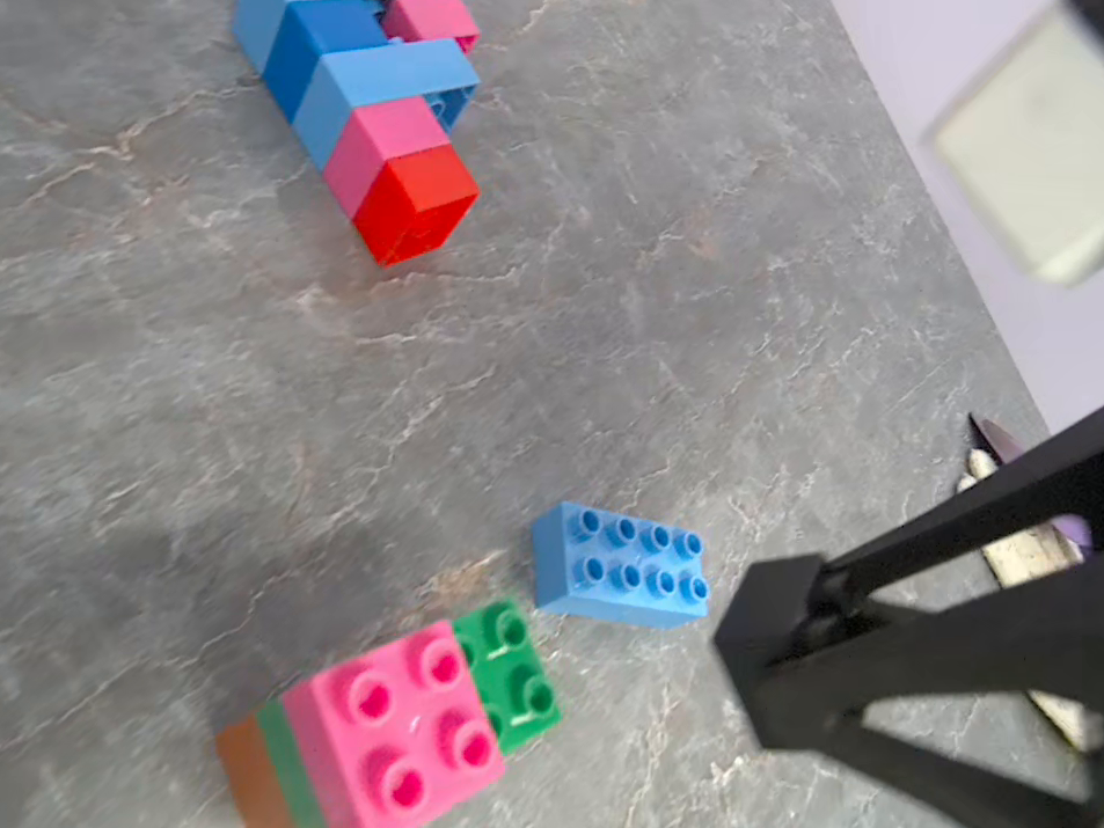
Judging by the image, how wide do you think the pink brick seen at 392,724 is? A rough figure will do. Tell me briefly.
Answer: For the pink brick seen at 392,724, the width is 4 cm.
